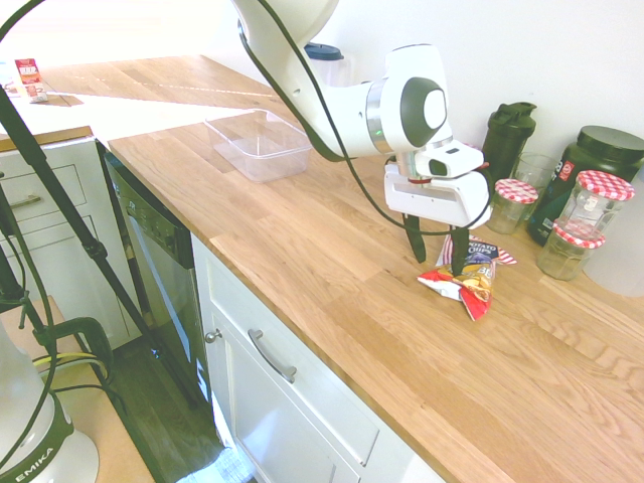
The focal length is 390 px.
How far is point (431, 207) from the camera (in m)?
0.61
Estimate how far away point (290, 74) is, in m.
0.44
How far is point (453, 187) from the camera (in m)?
0.55
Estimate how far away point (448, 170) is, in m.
0.53
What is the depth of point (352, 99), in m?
0.50
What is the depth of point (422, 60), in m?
0.51
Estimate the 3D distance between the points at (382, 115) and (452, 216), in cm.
19.6
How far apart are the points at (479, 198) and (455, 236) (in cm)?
7.8
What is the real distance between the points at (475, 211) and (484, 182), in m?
0.04
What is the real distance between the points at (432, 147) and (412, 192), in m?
0.10
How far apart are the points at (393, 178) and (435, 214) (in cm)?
10.2
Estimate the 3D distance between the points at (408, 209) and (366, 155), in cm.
16.6
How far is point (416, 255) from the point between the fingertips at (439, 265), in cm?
4.7
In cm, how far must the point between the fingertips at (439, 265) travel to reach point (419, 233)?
6.4
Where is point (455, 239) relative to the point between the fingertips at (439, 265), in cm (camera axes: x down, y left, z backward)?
-4.3, -0.3, 7.4
